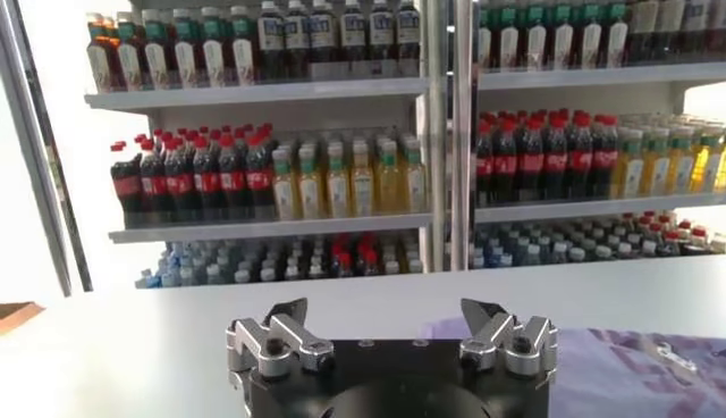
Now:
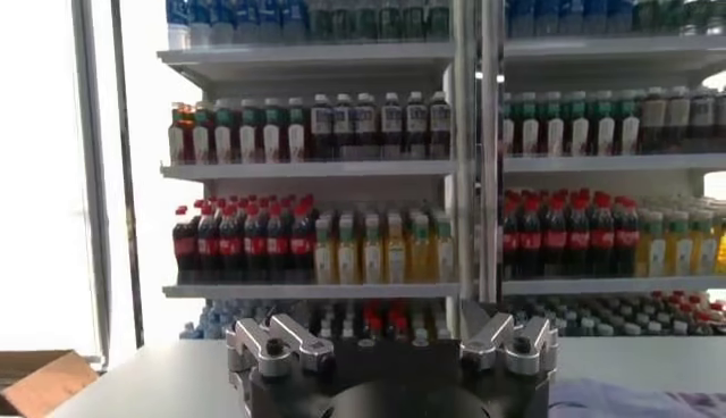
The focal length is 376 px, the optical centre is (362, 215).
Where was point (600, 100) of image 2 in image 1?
[588, 3]
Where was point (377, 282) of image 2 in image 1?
[344, 215]
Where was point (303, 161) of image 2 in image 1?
[254, 84]
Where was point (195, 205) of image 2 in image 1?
[136, 139]
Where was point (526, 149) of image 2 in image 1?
[504, 63]
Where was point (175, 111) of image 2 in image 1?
[91, 25]
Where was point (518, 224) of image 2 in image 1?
[494, 147]
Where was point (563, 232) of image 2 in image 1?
[540, 154]
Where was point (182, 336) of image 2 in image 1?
[138, 285]
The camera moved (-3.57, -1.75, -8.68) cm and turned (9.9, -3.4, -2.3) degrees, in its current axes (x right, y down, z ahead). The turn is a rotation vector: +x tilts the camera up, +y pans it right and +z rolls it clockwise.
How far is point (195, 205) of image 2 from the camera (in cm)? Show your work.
In image 1: (136, 139)
Lens distortion: small
Corrected for the turn = (136, 139) rotated by (-9.9, 3.4, 2.3) degrees = (171, 198)
Parallax in x = 171 - 195 = -24 px
Pixels from centre = 171 - 362 = -191 px
Depth = (focal length * move right - pixels from centre * move ahead) / parallax = (376 * (-3.57) - (-191) * (-8.68)) / (-24) = (-1342.32 - 1657.88) / (-24) = -3000.2 / (-24) = 125.0 cm
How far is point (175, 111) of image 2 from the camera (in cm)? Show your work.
In image 1: (91, 25)
Lens distortion: small
Corrected for the turn = (91, 25) rotated by (-9.9, 3.4, 2.3) degrees = (146, 97)
Parallax in x = 146 - 175 = -29 px
Pixels from centre = 146 - 362 = -216 px
Depth = (focal length * move right - pixels from centre * move ahead) / parallax = (376 * (-3.57) - (-216) * (-8.68)) / (-29) = (-1342.32 - 1874.88) / (-29) = -3217.2 / (-29) = 110.9 cm
